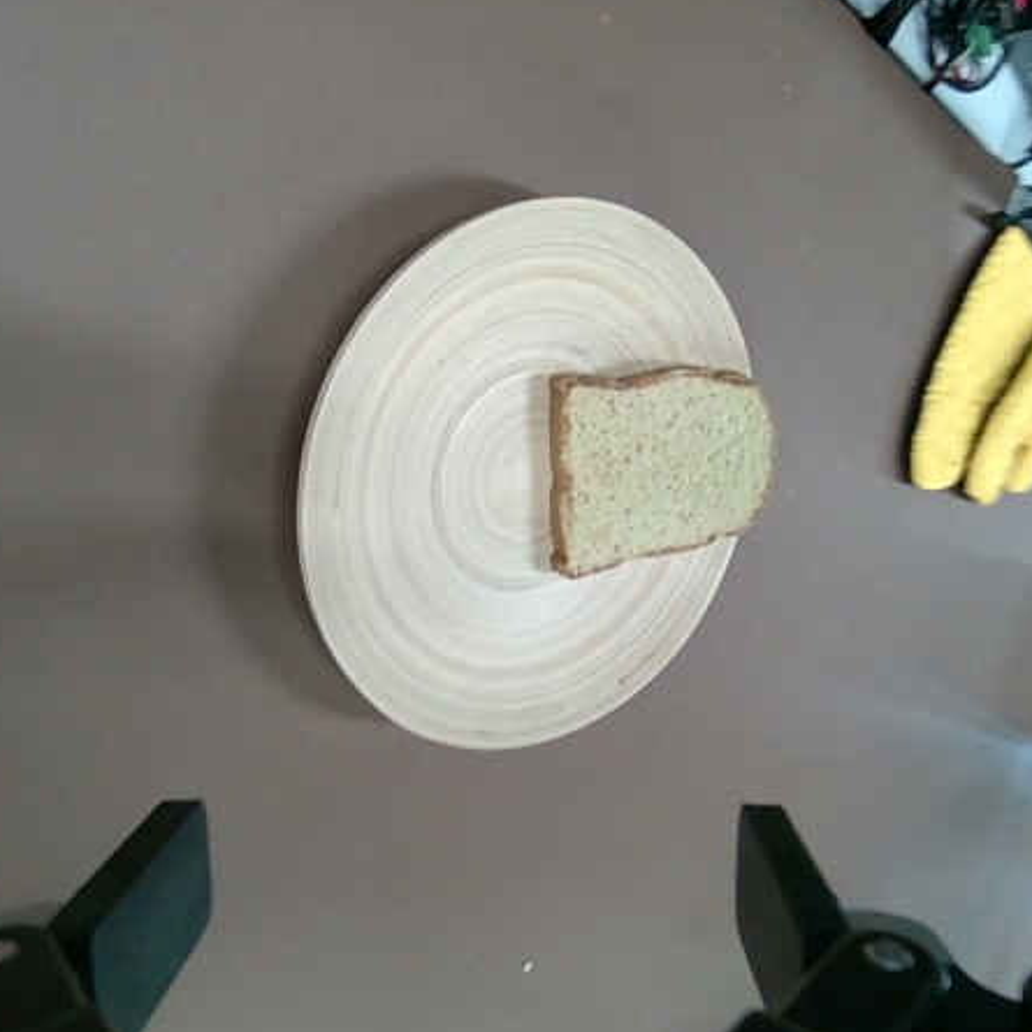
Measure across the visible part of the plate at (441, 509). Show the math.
True span ≈ 30.0 cm
Edge pixels: (494, 749), (545, 197)
Span in the image = sqrt((545 - 494)^2 + (749 - 197)^2) = 554 px
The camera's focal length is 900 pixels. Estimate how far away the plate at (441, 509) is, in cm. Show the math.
Depth = focal length * true span / span in the image = 900 * 30.0 / 554 = 48.7 cm
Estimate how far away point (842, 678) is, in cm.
79.5
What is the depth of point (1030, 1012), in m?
0.10
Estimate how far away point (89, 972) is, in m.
0.11
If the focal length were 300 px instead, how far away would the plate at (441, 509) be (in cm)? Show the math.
Depth = focal length * true span / span in the image = 300 * 30.0 / 554 = 16.2 cm
